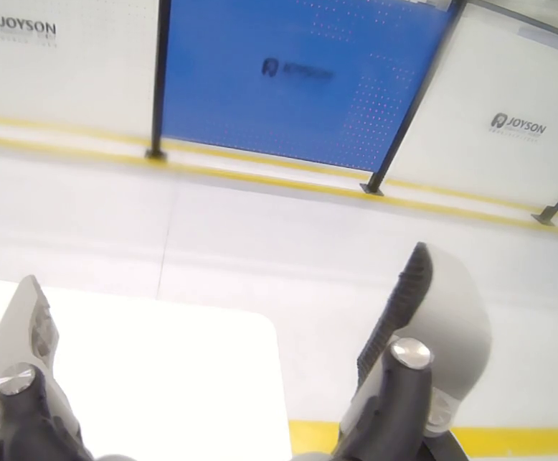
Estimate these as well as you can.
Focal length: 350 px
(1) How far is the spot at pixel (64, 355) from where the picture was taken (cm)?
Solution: Approximately 35.7cm
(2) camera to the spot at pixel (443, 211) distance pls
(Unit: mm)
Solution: Approximately 2389mm
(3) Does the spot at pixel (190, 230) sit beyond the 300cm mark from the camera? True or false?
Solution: False
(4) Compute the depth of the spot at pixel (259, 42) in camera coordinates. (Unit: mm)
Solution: Approximately 1881mm
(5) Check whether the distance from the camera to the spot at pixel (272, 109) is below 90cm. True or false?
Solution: False
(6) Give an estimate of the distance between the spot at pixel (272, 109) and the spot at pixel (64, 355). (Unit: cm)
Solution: Approximately 194.3cm
